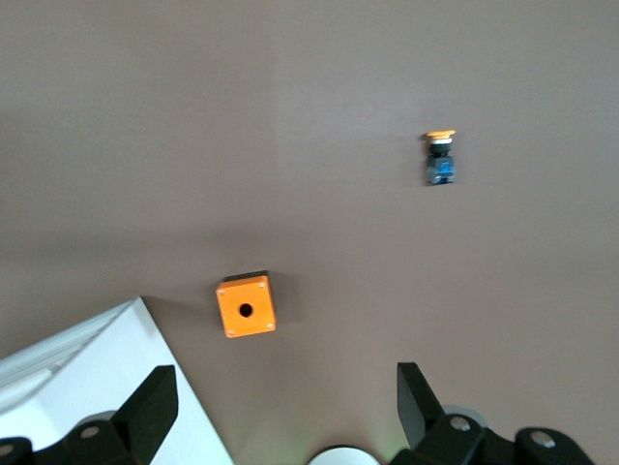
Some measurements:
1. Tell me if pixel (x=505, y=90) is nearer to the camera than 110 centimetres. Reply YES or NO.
YES
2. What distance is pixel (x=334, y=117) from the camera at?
I'd say 56.3 centimetres.
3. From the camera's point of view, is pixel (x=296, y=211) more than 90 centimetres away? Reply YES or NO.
NO
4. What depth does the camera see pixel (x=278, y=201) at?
Looks like 58.3 centimetres.
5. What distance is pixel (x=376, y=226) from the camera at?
About 59.6 centimetres from the camera.
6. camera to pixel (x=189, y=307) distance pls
Approximately 60.8 centimetres.
